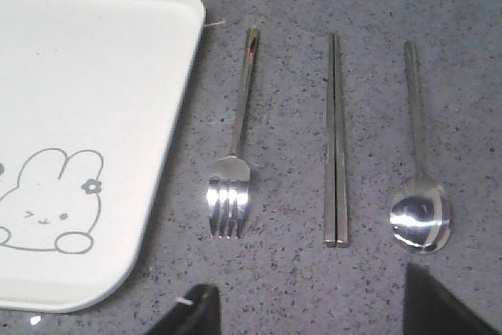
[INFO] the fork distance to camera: 289 mm
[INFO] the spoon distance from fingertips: 187 mm
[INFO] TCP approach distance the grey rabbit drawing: 155 mm
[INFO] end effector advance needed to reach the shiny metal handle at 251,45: 282 mm
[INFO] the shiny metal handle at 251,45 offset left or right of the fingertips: left by 46 mm
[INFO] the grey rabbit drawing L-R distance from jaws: left by 152 mm
